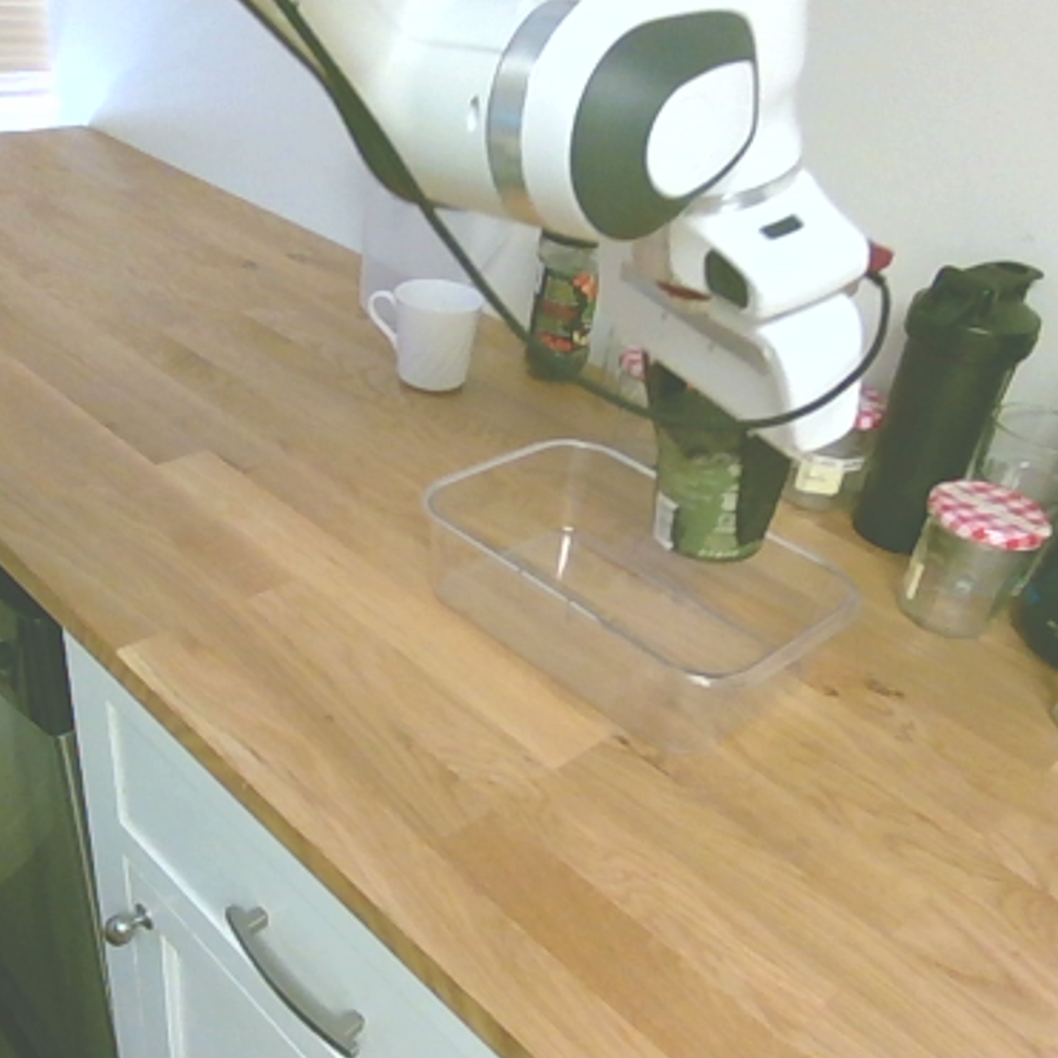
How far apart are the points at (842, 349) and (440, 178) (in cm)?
20.8
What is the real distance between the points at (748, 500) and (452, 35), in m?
0.302
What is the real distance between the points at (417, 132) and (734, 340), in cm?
19.8
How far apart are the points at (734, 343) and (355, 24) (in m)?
0.245
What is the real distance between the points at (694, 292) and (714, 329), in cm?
2.7
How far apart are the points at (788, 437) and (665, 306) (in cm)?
11.5
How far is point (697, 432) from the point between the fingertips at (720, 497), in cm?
4.5
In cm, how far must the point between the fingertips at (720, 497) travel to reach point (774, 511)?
4.9
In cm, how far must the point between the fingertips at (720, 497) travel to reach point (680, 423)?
5.3
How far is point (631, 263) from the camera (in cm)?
64.8
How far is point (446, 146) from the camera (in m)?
0.489
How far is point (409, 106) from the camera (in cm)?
49.2
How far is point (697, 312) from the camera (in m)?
0.604
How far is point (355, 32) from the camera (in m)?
0.465
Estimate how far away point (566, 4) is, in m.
0.449
